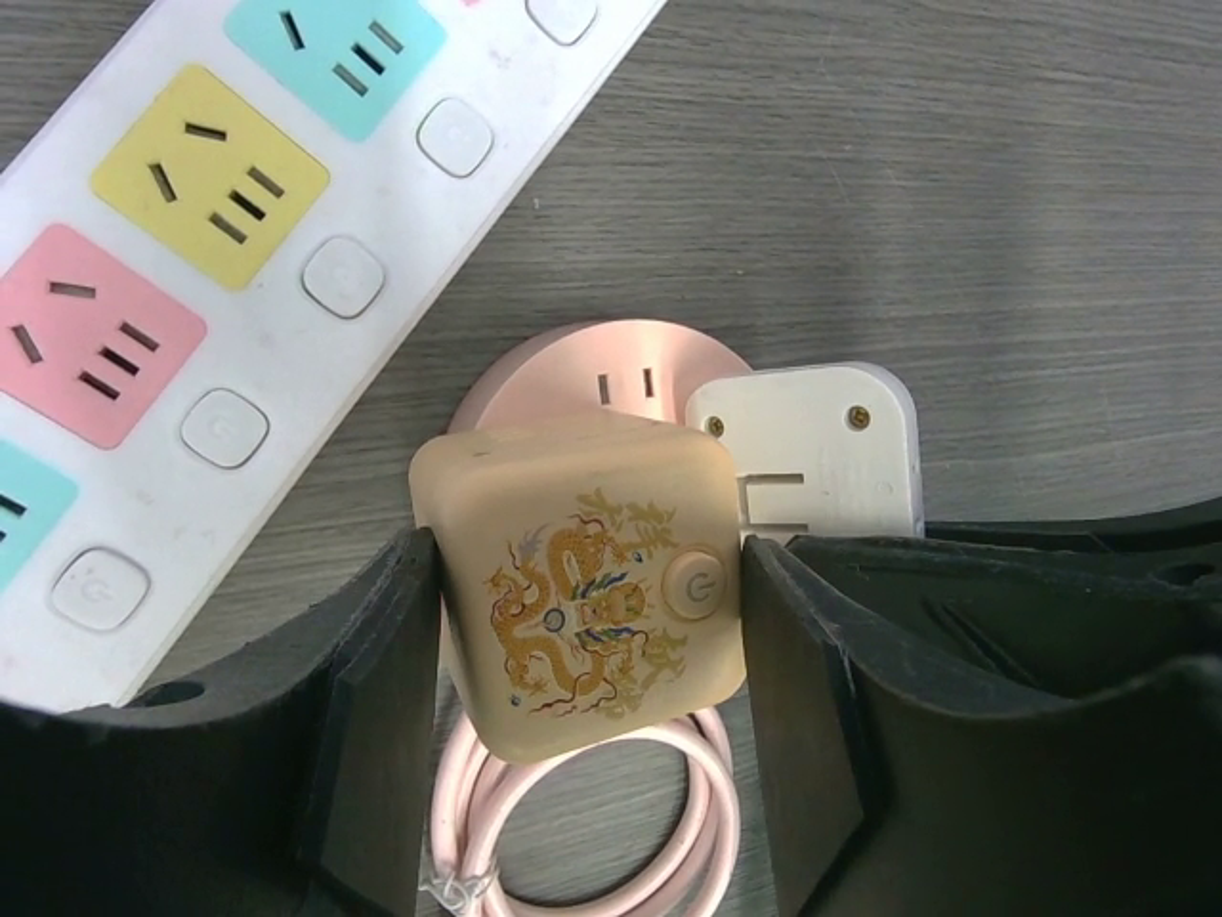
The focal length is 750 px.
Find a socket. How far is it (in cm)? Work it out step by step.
Pixel: (201, 172)
Edge pixels: (160, 242), (262, 115)
Size in pixels = √((262 − 160)² + (242 − 115)²) = 163 px
Real size ≈ 3.4 cm
Distance = focal length × real size ÷ size in pixels = 750 × 3.4 ÷ 163 = 15.6 cm
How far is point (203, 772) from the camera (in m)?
0.053
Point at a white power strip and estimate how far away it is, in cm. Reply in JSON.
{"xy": [235, 220], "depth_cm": 15.7}
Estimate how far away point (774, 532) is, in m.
0.192
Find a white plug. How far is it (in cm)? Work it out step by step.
Pixel: (821, 438)
Edge pixels: (798, 368), (809, 534)
Size in pixels = √((809 − 798)² + (534 − 368)²) = 166 px
Real size ≈ 4.1 cm
Distance = focal length × real size ÷ size in pixels = 750 × 4.1 ÷ 166 = 18.5 cm
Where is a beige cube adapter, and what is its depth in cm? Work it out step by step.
Pixel: (587, 526)
Edge pixels: (447, 607), (737, 549)
Size in pixels = √((737 − 447)² + (607 − 549)²) = 296 px
Real size ≈ 5.4 cm
Distance = focal length × real size ÷ size in pixels = 750 × 5.4 ÷ 296 = 13.7 cm
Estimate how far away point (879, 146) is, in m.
0.250
